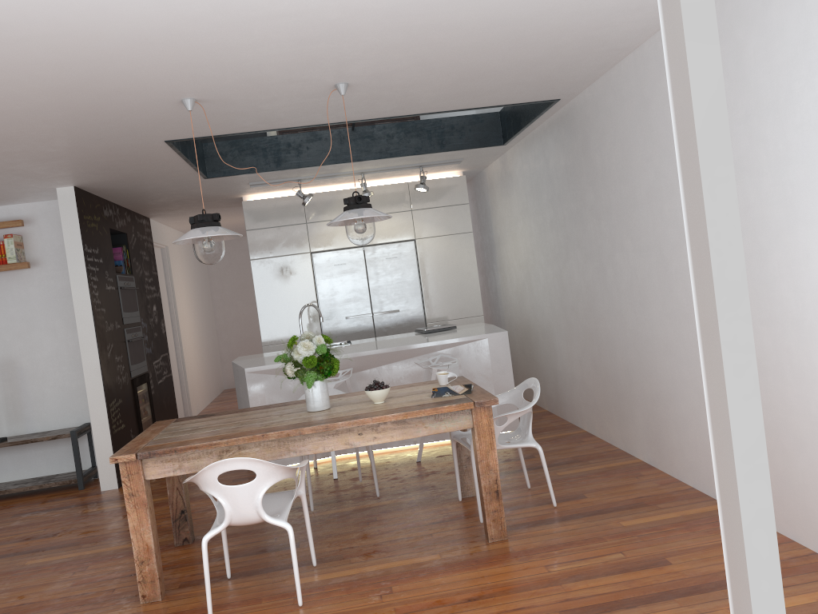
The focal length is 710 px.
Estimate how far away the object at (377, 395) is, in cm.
389.8
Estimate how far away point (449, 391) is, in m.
3.921
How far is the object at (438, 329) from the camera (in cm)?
641.5
